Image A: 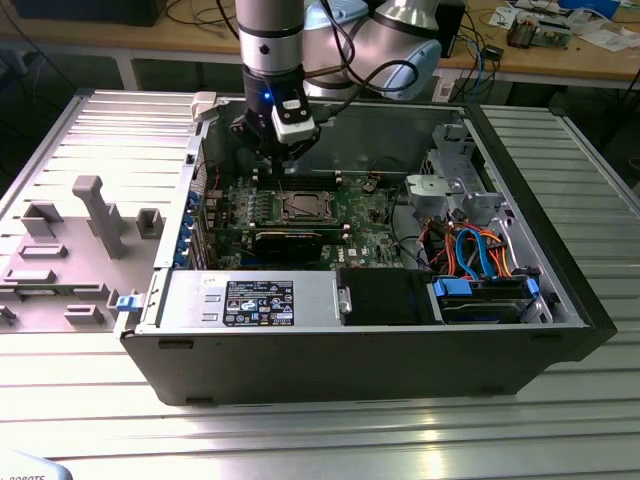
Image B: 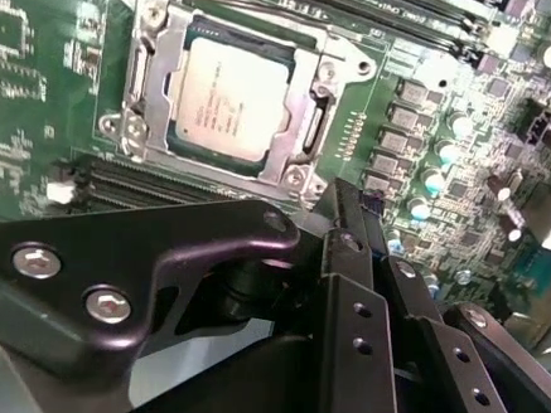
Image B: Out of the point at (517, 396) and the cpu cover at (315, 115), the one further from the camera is the cpu cover at (315, 115).
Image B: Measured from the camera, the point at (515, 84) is 19.5 cm away.
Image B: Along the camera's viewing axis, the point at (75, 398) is 6.8 cm out.
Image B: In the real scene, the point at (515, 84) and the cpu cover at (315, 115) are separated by 8.0 cm, point to point.
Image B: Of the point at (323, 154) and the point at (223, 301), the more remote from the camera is the point at (323, 154).
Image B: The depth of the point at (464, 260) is 23.3 cm.
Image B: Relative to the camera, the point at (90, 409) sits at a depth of 6.8 cm.
